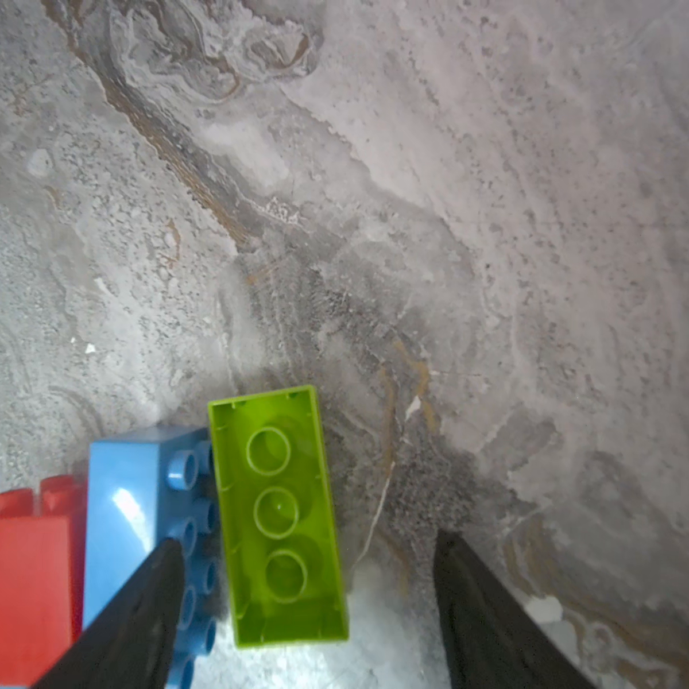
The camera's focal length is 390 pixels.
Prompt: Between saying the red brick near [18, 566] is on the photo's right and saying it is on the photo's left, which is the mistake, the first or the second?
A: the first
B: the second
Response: A

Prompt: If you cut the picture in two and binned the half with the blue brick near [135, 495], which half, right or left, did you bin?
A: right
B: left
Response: B

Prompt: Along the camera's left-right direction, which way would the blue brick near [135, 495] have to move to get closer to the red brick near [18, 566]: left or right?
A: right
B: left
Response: B

